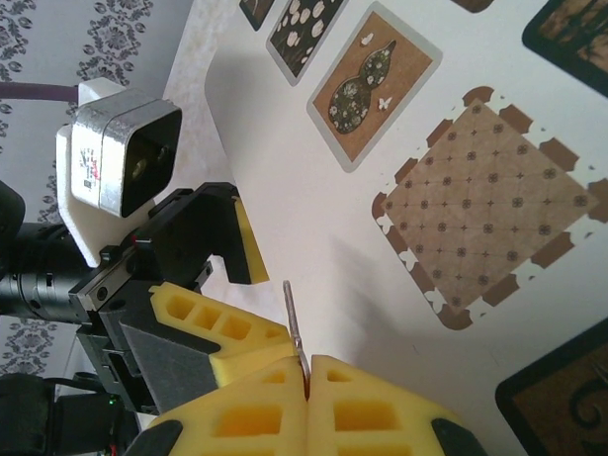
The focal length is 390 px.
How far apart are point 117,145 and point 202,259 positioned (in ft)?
0.311

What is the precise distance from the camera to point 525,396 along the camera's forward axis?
0.067 metres

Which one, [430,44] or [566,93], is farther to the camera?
[430,44]

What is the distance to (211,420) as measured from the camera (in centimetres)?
6.4

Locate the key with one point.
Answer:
(293,317)

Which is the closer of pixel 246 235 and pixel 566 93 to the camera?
pixel 566 93

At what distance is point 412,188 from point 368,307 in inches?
1.23

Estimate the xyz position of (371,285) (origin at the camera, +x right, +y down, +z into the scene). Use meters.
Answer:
(0.017, 0.014, 0.098)

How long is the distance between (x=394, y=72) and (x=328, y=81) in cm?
2.8

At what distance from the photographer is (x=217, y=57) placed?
8.05 inches

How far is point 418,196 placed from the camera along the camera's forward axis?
0.092 meters

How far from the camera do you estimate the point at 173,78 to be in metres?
0.539

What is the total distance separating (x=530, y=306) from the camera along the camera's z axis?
0.069 metres

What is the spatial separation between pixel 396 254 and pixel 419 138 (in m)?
0.029

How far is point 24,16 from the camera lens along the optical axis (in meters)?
0.510

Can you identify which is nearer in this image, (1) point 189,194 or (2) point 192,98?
(1) point 189,194

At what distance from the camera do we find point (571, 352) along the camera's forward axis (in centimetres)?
6.3

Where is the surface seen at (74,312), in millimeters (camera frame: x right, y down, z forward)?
(-115, 42, 193)
